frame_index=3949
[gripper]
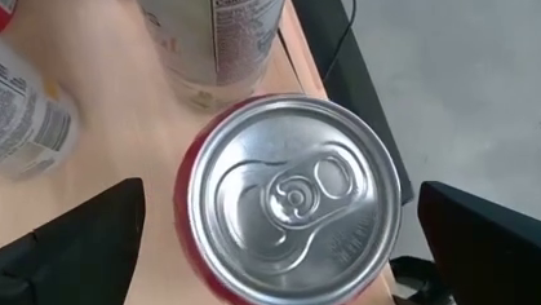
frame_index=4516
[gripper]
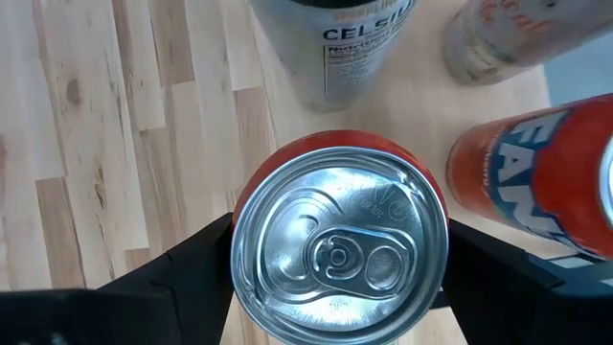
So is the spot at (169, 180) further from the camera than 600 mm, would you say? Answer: No
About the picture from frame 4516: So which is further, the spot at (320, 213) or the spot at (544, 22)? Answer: The spot at (544, 22)
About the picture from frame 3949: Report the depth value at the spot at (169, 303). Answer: 214 mm
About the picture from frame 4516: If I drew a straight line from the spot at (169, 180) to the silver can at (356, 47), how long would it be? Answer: 346 mm
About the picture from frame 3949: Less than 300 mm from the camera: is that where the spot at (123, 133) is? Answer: Yes
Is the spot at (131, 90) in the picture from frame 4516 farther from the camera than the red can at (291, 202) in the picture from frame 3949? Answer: Yes
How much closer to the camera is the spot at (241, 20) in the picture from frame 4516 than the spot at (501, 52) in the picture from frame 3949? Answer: 1021 mm
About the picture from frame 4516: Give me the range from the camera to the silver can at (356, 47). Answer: 94 mm
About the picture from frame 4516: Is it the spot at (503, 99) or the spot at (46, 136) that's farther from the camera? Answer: The spot at (46, 136)
